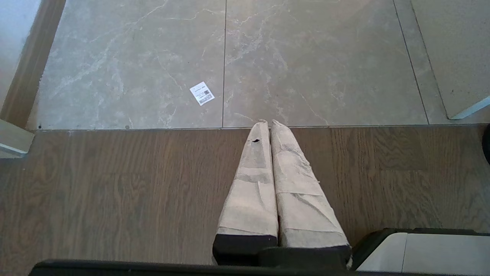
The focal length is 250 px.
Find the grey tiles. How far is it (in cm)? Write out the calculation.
Pixel: (133, 61)
Edges: (46, 64), (222, 64)
Size in the image = 222 - 46 = 176 px
True size ≈ 59.3 cm
Distance from the camera = focal length · true size / size in the image = 250 · 59.3 / 176 = 84.2 cm
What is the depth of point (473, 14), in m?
0.655
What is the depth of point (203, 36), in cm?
86.9
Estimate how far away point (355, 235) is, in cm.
64.0
